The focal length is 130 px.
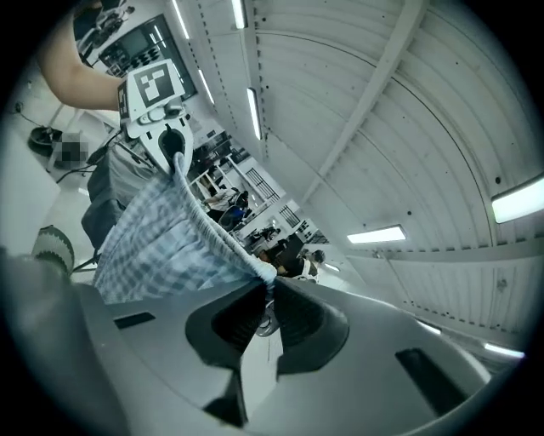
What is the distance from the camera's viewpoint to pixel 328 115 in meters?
1.39

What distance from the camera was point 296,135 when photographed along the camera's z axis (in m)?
2.22

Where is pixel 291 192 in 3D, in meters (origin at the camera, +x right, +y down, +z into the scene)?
(0.604, -0.700, 3.889)

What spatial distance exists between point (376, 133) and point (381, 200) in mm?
972

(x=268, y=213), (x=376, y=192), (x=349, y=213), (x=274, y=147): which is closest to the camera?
(x=376, y=192)

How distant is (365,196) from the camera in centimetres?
177.1

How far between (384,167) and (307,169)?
5.502ft

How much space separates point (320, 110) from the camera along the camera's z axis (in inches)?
55.75

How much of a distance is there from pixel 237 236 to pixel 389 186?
131.43 inches

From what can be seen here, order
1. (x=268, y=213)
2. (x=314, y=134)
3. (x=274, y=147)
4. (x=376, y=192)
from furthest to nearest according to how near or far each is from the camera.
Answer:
(x=268, y=213) > (x=274, y=147) > (x=314, y=134) > (x=376, y=192)

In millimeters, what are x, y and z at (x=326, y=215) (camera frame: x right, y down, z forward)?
(1489, 6, 3300)

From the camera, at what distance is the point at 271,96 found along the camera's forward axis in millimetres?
1872

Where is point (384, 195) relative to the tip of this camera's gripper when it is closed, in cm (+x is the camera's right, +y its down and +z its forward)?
(159.2, -32.4, 134.2)

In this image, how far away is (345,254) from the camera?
328.2 cm

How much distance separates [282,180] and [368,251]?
3094mm

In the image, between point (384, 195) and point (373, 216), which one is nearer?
point (384, 195)

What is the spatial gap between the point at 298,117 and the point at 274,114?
2.200 ft

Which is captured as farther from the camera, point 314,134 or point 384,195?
point 314,134

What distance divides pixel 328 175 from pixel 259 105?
6.951 feet

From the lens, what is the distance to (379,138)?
1.05 m

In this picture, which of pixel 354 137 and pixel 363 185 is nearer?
pixel 354 137

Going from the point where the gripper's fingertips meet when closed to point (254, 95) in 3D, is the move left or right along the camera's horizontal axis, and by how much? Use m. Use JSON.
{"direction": "left", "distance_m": 0.271}

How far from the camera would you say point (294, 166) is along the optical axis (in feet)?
10.11

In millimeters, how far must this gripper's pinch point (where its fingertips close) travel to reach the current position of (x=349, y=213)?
2805

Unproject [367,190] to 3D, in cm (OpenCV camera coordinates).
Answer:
(145.9, -37.1, 167.0)

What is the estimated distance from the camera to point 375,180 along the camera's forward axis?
1.45 metres
